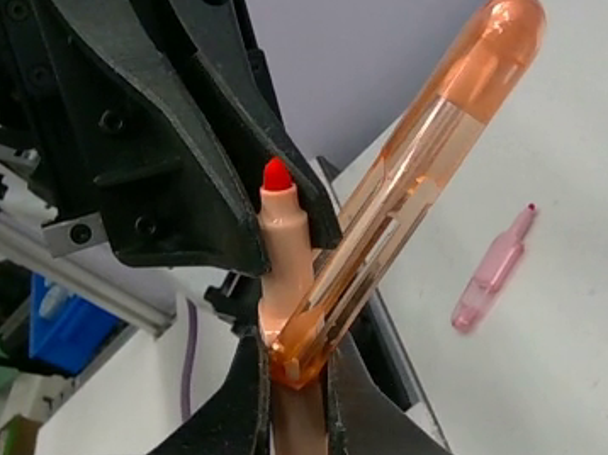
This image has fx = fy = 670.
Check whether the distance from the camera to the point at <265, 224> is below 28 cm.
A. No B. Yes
B. Yes
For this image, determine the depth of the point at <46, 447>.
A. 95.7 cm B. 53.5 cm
A. 95.7 cm
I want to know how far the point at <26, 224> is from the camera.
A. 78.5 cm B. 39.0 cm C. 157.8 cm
A. 78.5 cm
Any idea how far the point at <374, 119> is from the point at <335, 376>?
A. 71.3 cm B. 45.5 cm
A. 71.3 cm
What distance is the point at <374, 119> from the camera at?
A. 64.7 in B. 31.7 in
B. 31.7 in
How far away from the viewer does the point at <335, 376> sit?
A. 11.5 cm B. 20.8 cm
A. 11.5 cm
